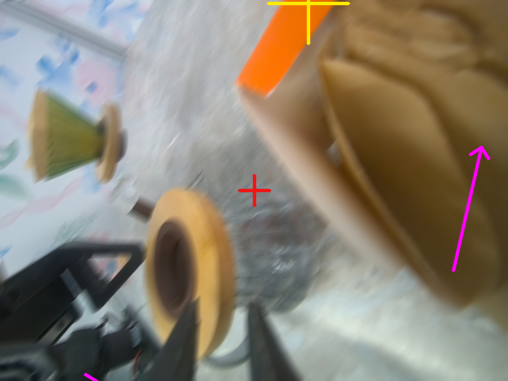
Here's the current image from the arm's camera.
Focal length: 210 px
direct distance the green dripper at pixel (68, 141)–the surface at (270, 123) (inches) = 9.6
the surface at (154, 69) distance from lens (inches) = 18.2
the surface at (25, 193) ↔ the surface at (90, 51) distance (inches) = 18.6
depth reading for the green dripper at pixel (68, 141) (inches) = 8.2
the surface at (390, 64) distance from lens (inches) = 3.1
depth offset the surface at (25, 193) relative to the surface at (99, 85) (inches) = -6.2
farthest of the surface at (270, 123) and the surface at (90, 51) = surface at (90, 51)
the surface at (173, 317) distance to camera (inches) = 5.1
